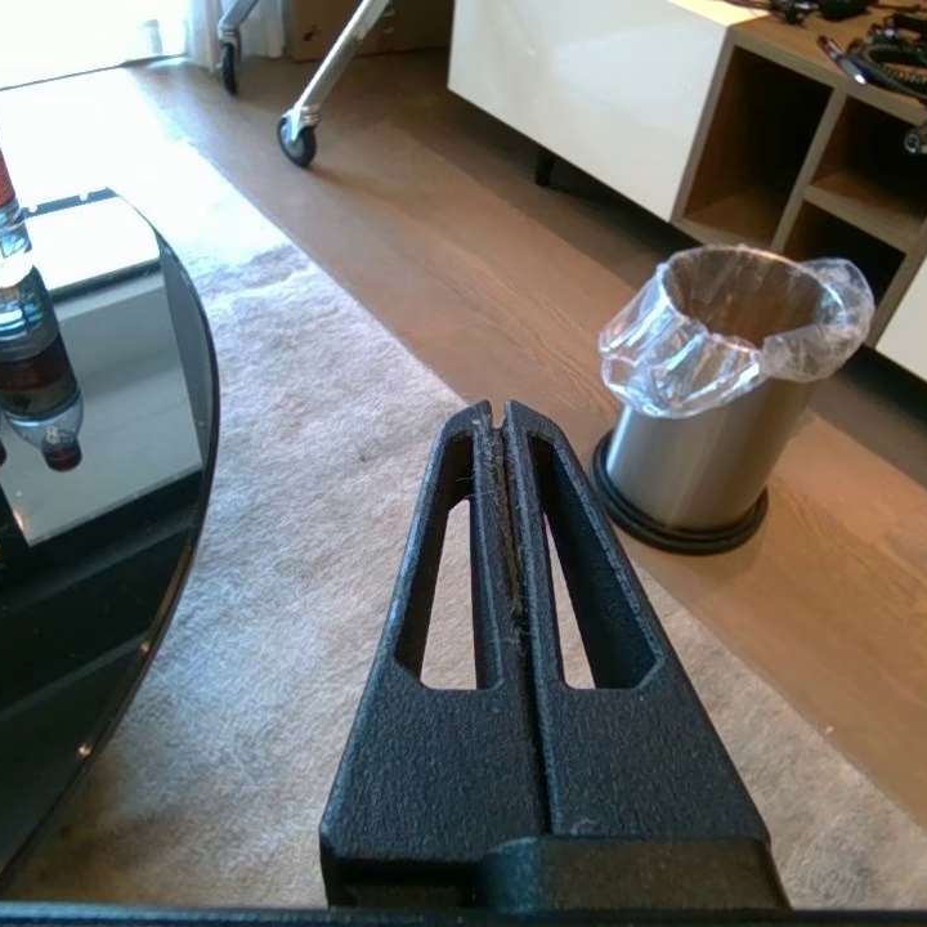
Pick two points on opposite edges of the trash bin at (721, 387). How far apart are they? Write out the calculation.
Real span ≈ 23.0 cm
Endpoints: (608, 324), (792, 427)
Span in pixels = √((792 − 608)² + (427 − 324)²) = 211 px
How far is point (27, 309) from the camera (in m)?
0.567
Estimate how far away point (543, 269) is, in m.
1.472
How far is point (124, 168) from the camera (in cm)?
161.7
